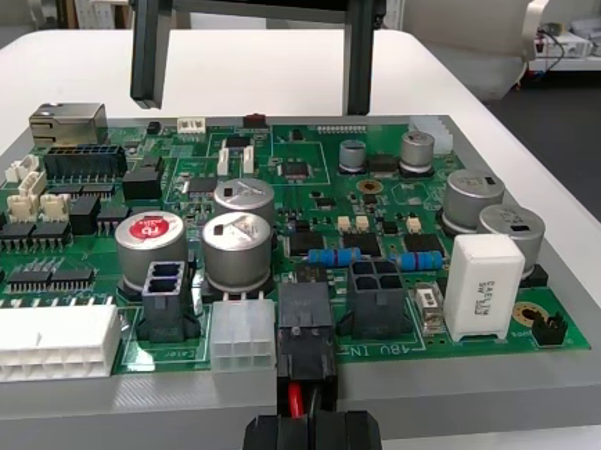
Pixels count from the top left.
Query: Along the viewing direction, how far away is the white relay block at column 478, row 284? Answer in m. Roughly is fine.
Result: ~0.12 m
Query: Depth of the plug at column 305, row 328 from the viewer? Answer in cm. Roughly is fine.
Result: ~12 cm
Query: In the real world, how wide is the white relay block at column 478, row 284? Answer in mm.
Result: ~16 mm
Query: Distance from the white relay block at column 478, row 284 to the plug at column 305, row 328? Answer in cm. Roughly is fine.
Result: ~4 cm
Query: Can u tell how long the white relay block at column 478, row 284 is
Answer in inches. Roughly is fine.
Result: ~1 in
